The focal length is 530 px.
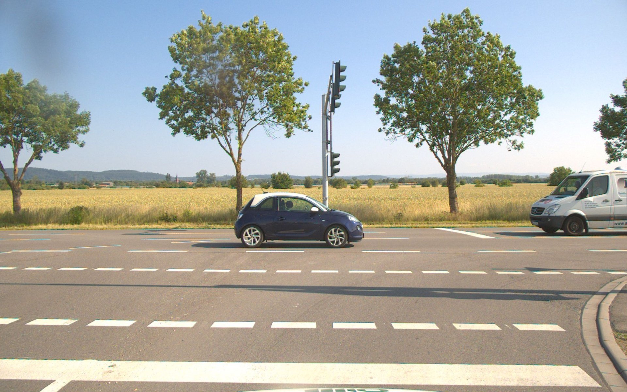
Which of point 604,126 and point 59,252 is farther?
point 604,126

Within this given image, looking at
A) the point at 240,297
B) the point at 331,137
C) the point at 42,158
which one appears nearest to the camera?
the point at 240,297

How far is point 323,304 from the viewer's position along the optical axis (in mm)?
7075

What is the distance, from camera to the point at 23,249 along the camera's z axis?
14.3 meters

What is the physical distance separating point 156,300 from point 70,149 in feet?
116

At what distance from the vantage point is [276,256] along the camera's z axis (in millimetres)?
12501

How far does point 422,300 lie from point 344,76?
13552 millimetres

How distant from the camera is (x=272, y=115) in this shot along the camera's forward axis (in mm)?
34825

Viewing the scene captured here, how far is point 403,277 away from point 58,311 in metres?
5.48

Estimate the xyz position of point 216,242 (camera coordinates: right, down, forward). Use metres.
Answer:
(-3.14, 1.46, 16.24)

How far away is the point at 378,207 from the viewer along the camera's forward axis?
1484 inches

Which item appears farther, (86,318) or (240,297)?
(240,297)

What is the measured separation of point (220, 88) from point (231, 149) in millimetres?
4278

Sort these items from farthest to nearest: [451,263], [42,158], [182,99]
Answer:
[42,158] > [182,99] > [451,263]

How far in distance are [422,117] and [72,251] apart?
2239cm

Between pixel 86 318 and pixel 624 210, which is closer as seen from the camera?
pixel 86 318

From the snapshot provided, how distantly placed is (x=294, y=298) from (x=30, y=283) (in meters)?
4.52

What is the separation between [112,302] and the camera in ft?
23.4

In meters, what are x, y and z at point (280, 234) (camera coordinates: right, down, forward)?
(-1.04, 1.10, 14.47)

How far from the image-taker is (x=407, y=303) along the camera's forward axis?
23.5 feet

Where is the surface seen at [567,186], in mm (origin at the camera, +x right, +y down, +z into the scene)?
(9701, -231, 20538)

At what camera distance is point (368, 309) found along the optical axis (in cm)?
673

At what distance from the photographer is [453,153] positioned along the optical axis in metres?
33.4
